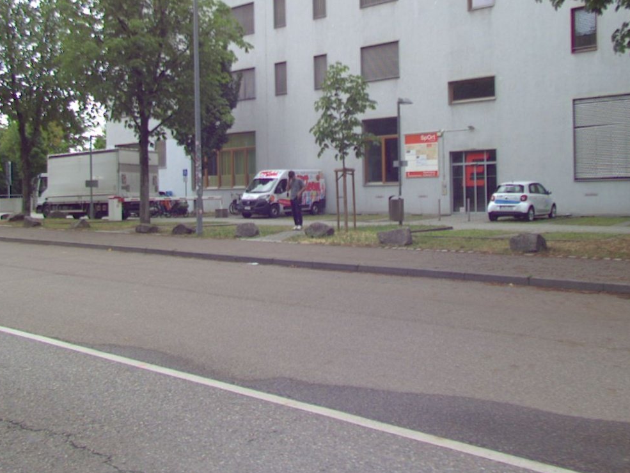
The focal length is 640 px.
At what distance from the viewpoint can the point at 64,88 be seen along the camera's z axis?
962 inches

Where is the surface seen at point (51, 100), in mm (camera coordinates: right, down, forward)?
(-10712, -5359, 25050)

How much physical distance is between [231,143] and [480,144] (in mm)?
16606

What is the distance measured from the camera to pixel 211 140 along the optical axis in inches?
1420

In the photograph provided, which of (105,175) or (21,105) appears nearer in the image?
(21,105)

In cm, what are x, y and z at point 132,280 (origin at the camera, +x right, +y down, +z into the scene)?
(-299, 70, 1037)

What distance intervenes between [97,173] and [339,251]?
72.1 ft

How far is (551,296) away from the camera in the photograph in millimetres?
8388

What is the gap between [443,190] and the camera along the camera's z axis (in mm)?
31459

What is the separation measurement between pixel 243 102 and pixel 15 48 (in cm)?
1722

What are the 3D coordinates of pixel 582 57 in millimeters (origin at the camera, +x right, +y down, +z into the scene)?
(11341, -7396, 27292)

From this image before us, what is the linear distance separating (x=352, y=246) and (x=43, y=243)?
30.7 ft

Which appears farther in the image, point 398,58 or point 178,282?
point 398,58

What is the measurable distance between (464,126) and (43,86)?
19070mm

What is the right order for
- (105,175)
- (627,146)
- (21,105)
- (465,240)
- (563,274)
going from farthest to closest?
1. (105,175)
2. (627,146)
3. (21,105)
4. (465,240)
5. (563,274)

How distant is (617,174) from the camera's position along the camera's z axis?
1061 inches

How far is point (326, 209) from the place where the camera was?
117 feet

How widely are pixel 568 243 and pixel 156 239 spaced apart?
10.1m

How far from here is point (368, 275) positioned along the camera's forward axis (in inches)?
417

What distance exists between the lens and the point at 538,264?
10.4m

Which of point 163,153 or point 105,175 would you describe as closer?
point 105,175

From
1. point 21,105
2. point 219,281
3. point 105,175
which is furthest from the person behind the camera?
point 105,175

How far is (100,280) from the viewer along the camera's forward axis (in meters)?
10.5
